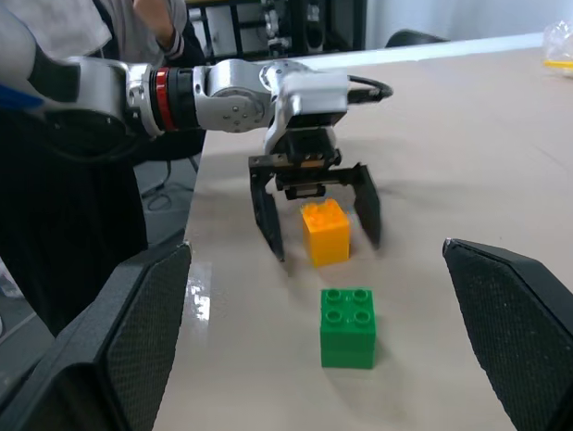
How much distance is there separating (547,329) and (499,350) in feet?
0.052

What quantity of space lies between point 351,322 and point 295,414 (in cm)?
5.9

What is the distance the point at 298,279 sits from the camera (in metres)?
0.280

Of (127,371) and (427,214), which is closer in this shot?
(127,371)

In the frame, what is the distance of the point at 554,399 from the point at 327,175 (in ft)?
0.883

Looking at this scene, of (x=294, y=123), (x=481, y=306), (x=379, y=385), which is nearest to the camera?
(x=481, y=306)

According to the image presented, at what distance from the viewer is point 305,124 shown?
0.282m

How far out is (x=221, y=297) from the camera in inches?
10.74

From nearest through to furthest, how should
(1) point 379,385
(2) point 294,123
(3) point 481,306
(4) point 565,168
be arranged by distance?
1. (3) point 481,306
2. (1) point 379,385
3. (2) point 294,123
4. (4) point 565,168

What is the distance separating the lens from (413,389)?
206mm

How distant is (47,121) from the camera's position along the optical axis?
31.1 cm

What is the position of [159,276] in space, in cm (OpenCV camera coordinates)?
(-2.7, 1.3, 7.7)

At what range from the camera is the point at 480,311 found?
0.278 feet

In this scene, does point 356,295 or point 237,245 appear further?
point 237,245

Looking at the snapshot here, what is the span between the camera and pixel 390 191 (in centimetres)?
36.0

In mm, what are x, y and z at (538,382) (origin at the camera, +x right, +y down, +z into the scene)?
(46, 30, 66)

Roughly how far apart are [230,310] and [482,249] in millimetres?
205

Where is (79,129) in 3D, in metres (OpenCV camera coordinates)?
(-0.185, -0.077, 0.323)

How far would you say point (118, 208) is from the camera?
2.704 feet

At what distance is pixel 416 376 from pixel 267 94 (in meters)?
0.249

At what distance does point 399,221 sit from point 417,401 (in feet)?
0.520

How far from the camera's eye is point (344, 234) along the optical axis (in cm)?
27.3
